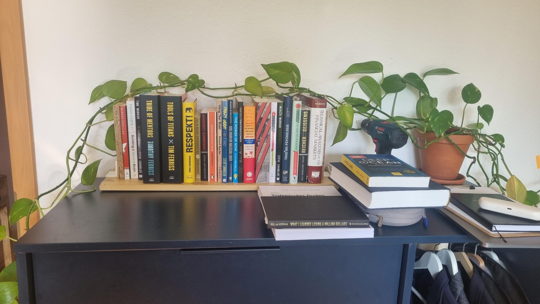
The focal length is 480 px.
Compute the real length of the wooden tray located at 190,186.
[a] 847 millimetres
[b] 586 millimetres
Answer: [b]
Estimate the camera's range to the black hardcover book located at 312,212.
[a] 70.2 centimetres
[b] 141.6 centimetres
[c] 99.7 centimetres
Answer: [c]
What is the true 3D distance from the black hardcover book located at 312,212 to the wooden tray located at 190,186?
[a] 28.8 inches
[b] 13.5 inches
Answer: [b]
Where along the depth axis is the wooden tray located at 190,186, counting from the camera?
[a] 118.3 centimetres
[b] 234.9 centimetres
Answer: [a]
